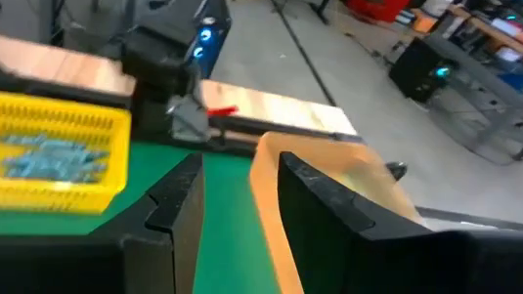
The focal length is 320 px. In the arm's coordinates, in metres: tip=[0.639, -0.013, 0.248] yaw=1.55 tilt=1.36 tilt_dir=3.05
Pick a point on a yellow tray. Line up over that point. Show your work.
Yellow tray: pixel (94, 118)
Going straight down, the gripper lands: below the picture
Gap right in the picture ≈ -0.105 m
Gap up in the picture ≈ 0.221 m
Picture right, in the arm's axes = (cos(yaw), sin(yaw)) = (cos(1.55), sin(1.55)) = (0.021, 1.000)
Picture up, in the arm's axes = (-sin(yaw), cos(yaw)) = (-1.000, 0.021)
Move = gap right · picture right + gap up · picture up = -0.105 · (0.021, 1.000) + 0.221 · (-1.000, 0.021) = (-0.223, -0.100) m
New position = tip + move = (0.639, -0.013) + (-0.223, -0.100) = (0.416, -0.113) m
Distance to move = √((-0.223)² + (-0.100)²) = 0.244 m
Lined up before moving (within 0.02 m)? 0.244 ≥ 0.02, so no
